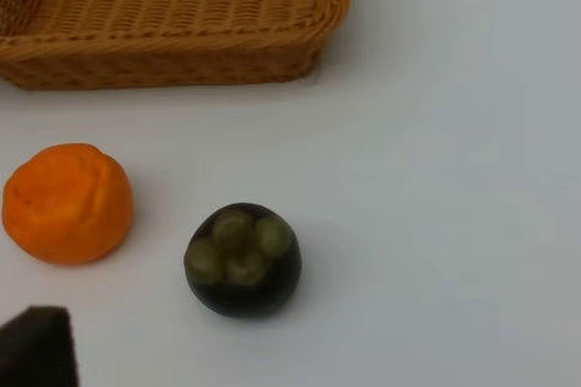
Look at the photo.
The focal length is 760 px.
- How much reach is still needed along the approach axis to get level with the mangosteen at [244, 260] in inches?
= 9.3
- If you want to line up with the mangosteen at [244, 260], is it a left or a right move?
= left
